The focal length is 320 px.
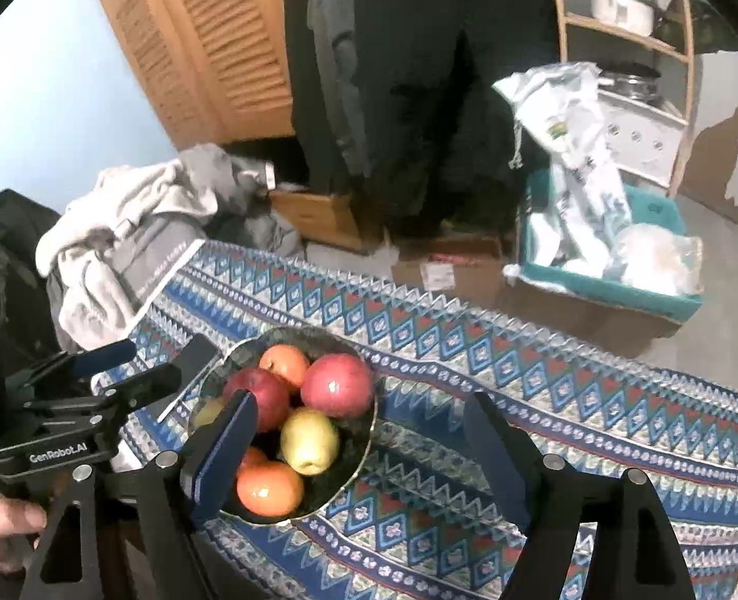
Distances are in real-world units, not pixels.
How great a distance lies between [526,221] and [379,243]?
0.575 m

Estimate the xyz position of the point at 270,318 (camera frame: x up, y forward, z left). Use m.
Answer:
(-0.027, 0.471, 0.148)

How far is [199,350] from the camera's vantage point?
1.504 feet

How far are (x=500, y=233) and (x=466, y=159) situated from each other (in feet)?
0.866

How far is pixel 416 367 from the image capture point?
35.5cm

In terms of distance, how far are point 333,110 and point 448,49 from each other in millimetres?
241

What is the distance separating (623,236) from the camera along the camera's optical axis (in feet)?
1.301

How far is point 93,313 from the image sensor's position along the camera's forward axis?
0.449m

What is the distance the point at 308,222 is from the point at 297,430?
795 mm

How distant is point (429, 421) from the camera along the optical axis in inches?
12.00

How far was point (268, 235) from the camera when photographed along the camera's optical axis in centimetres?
96.3

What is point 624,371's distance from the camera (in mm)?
272

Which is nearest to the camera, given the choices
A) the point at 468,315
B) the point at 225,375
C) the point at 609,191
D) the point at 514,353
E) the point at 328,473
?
the point at 328,473

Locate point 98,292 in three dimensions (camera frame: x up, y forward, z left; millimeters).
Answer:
(20, 455, 517)

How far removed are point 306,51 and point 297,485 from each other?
66.5cm

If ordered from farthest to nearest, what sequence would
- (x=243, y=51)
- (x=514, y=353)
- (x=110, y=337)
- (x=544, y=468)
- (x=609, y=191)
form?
1. (x=243, y=51)
2. (x=110, y=337)
3. (x=609, y=191)
4. (x=514, y=353)
5. (x=544, y=468)

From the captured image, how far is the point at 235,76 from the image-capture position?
627 mm

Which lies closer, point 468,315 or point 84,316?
point 468,315

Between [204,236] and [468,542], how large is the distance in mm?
738

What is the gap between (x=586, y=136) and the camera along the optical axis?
40.7 centimetres

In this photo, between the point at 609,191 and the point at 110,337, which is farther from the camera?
the point at 110,337

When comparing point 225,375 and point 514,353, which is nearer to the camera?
point 514,353

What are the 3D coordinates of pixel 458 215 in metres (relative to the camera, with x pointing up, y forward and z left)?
(0.238, 0.854, -0.251)
